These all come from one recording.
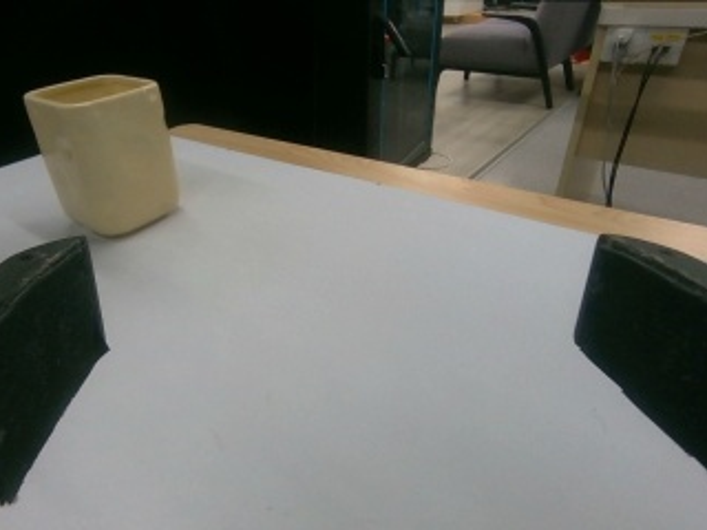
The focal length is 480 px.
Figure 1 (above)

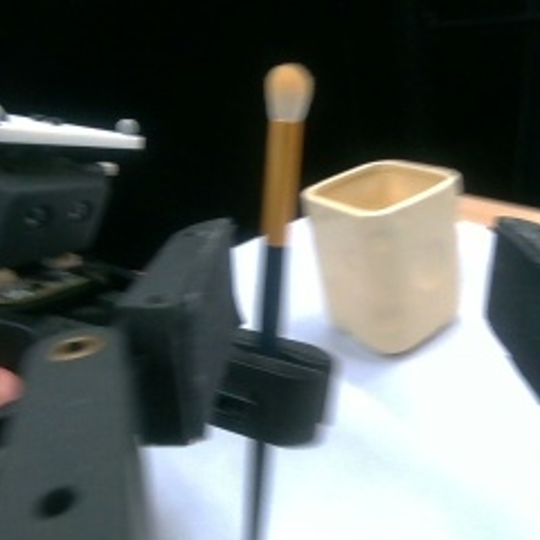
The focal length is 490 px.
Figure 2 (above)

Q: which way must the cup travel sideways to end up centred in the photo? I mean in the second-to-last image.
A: right
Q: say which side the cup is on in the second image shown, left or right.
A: right
